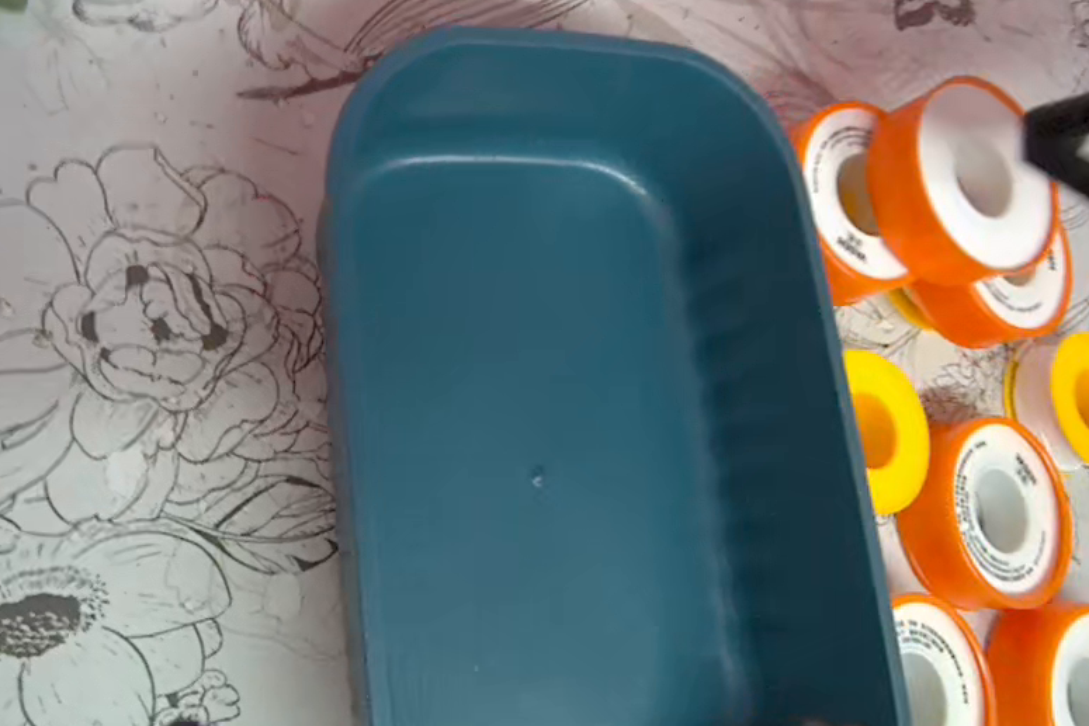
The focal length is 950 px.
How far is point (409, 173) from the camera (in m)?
0.329
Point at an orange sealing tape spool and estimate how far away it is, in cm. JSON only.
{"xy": [1074, 673], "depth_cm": 39.1}
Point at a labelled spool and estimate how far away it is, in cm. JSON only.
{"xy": [831, 141], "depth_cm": 35.6}
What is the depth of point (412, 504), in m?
0.300
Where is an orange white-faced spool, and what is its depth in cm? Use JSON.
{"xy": [961, 200], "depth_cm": 33.9}
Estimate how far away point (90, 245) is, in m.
0.283
